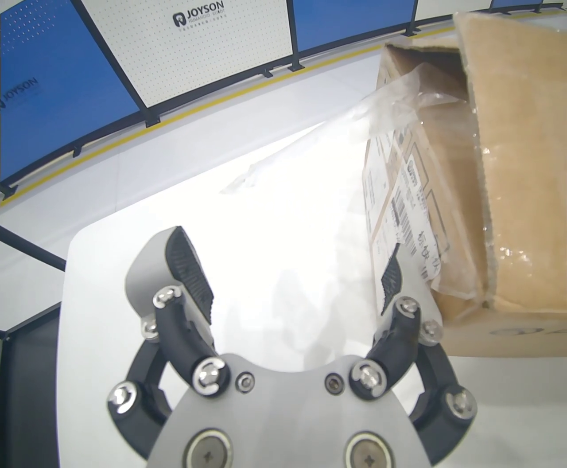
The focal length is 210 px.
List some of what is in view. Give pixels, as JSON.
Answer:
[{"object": "white label", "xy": [407, 198]}, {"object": "box", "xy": [510, 177]}]

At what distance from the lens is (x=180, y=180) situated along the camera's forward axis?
139.7 cm

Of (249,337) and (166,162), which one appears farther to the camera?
(166,162)

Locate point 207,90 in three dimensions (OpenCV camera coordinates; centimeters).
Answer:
(-75.9, -131.4, 188.6)

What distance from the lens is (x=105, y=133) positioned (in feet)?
5.822

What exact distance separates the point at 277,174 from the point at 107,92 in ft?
7.045

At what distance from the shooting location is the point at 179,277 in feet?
0.297

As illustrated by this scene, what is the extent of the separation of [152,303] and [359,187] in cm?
29.0

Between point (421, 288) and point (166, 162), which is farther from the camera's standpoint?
point (166, 162)

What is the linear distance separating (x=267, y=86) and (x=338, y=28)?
2.986 ft

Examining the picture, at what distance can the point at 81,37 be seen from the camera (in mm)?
1269

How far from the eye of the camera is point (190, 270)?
10.2 centimetres

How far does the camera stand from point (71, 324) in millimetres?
254

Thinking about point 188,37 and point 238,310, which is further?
point 188,37

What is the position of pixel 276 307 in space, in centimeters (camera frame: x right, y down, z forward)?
(-1.5, 8.2, 23.6)

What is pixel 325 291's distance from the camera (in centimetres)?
23.6

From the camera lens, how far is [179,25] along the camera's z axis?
1464 mm

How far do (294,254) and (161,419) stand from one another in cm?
21.2
